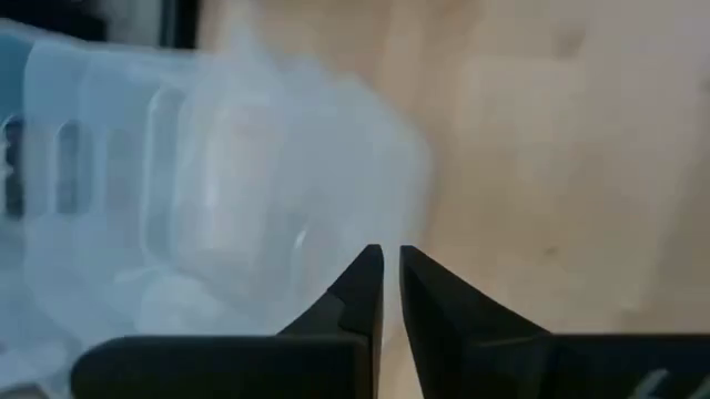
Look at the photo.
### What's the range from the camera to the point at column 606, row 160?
Approx. 15.1 centimetres

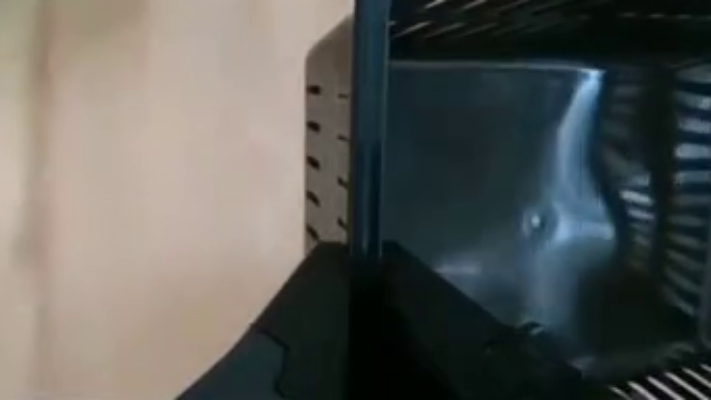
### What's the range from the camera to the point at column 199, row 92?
Approx. 32.8 centimetres

